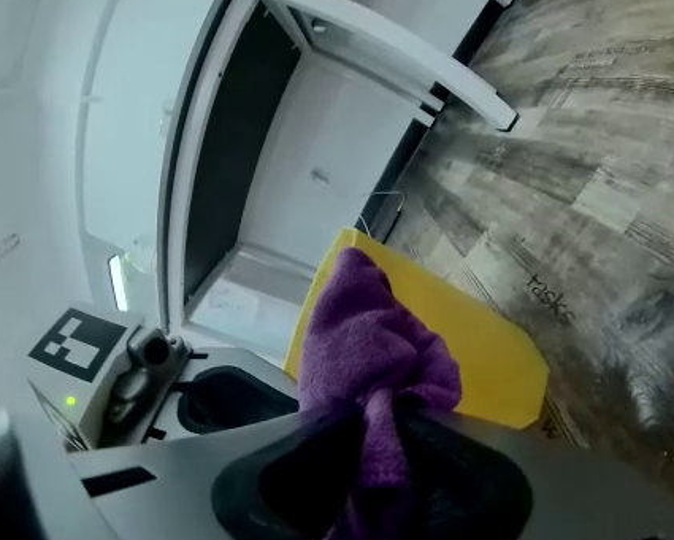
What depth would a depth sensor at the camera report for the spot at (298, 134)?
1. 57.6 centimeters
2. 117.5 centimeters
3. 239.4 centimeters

2.

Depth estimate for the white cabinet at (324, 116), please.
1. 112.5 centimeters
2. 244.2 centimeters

1.

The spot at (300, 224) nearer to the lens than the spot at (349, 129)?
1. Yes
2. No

2.

